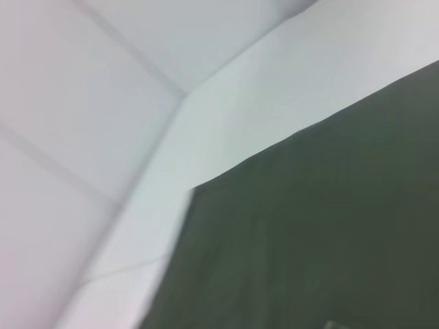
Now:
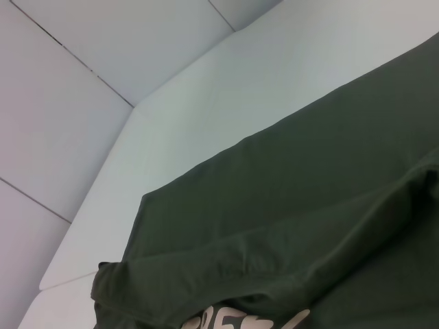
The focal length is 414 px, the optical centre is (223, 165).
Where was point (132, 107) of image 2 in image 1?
[181, 98]
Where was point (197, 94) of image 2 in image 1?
[247, 88]
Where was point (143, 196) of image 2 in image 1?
[193, 188]
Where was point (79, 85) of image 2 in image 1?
[131, 77]
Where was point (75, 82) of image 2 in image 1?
[128, 74]
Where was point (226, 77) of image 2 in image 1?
[276, 71]
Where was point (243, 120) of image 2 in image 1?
[293, 116]
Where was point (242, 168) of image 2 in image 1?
[292, 165]
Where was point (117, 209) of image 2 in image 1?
[167, 199]
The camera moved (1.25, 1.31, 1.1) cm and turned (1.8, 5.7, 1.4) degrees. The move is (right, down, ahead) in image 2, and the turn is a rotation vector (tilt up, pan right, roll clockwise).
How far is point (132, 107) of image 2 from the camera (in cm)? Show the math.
Match in image 1: (181, 98)
Lens distortion: small
Corrected for the turn = (181, 98) rotated by (-1.8, -5.7, -1.4) degrees = (138, 112)
Disparity in x = 138 − 132 = 6 px, too small to triangulate
Estimated depth ≈ 117.5 cm
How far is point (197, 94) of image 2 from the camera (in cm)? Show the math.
Match in image 1: (247, 88)
Lens distortion: small
Corrected for the turn = (247, 88) rotated by (-1.8, -5.7, -1.4) degrees = (204, 101)
Disparity in x = 204 − 197 = 7 px, too small to triangulate
Estimated depth ≈ 87.0 cm
